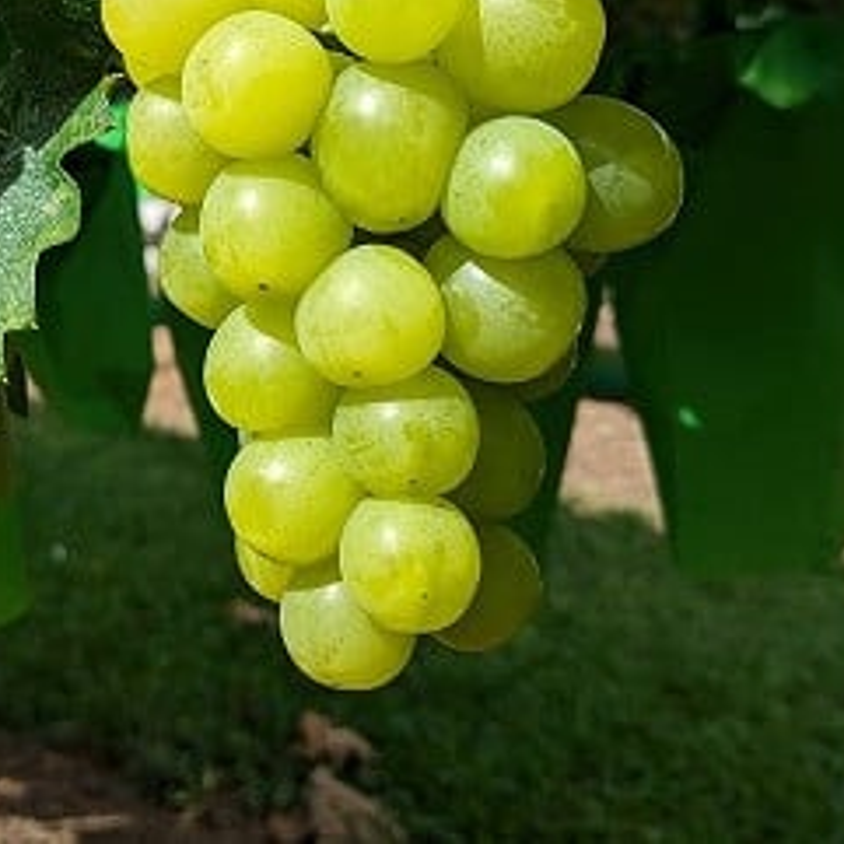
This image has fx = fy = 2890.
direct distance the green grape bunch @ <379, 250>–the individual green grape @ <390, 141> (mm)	26
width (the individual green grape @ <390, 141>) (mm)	31
